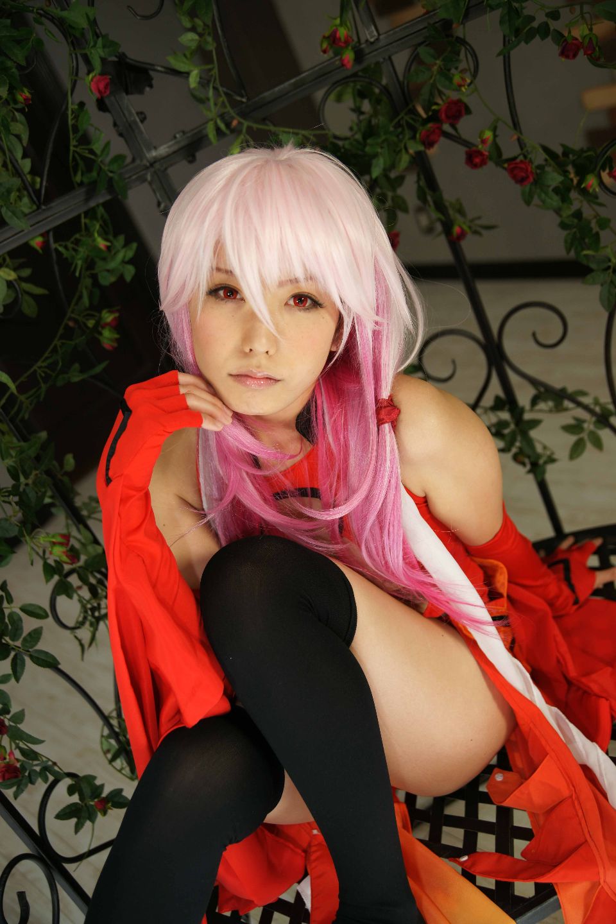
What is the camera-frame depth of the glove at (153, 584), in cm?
81.0
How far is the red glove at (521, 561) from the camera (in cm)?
103.0
